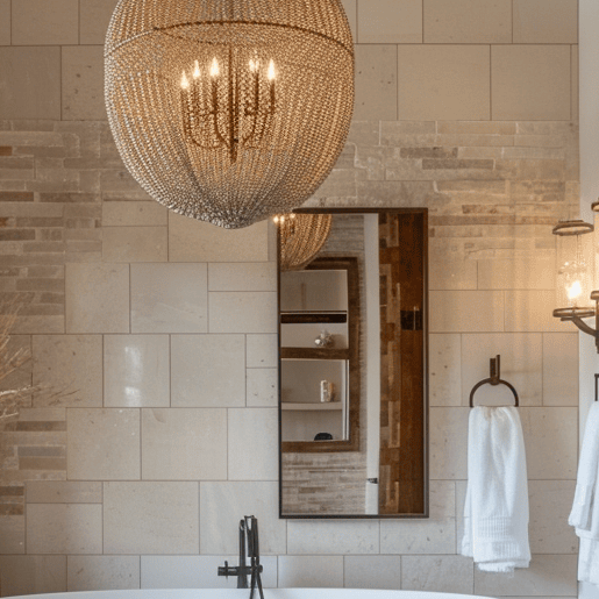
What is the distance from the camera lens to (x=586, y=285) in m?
4.28

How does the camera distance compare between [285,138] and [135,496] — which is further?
[135,496]

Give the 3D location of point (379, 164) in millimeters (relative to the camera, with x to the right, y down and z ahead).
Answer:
(321, -540, 4537)

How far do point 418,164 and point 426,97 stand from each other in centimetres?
28

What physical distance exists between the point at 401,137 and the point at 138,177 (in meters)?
1.76

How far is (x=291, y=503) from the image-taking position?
4343 mm

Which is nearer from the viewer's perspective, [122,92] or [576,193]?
[122,92]

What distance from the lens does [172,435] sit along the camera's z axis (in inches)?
172

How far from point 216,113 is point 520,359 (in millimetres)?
2129

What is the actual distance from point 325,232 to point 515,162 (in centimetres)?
83

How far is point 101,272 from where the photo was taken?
4.43m

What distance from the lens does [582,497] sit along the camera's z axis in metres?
4.03

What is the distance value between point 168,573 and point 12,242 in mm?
1474

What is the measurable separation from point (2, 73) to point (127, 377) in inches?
52.5

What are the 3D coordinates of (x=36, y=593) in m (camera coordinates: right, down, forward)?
(-1.02, 1.14, 4.15)

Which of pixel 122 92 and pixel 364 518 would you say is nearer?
pixel 122 92

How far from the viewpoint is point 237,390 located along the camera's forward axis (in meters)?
4.41

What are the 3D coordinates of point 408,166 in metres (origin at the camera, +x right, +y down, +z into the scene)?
(0.44, -0.53, 4.55)

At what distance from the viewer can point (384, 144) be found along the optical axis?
455 cm

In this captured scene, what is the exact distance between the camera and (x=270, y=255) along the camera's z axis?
4.47 meters

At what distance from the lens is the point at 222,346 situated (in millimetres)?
4425
